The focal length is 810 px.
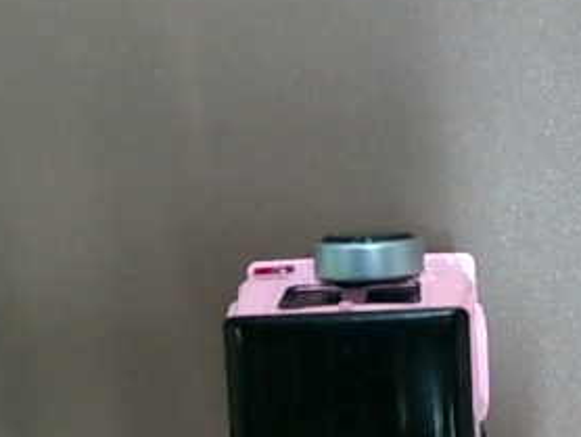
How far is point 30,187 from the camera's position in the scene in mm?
201

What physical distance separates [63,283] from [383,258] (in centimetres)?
9.0

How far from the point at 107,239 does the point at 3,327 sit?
0.033m

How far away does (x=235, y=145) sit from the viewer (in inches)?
7.59

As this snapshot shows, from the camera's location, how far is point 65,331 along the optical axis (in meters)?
0.201

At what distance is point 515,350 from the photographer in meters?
0.184

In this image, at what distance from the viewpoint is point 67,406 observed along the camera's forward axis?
0.202m

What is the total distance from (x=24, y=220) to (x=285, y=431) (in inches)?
3.71

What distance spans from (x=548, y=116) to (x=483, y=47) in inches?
0.86

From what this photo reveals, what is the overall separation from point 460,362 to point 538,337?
2.21 inches

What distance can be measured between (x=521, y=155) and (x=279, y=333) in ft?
0.255

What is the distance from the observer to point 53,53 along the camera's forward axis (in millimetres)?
199

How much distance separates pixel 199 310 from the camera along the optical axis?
196 millimetres

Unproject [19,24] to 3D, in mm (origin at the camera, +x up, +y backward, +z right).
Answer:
(45, -200, -62)

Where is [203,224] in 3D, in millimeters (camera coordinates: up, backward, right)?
(-2, -195, -20)

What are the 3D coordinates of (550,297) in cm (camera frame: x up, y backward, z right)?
(-1.9, -18.2, 6.1)

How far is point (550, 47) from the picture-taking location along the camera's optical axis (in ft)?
0.591

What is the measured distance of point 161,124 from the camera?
0.641ft
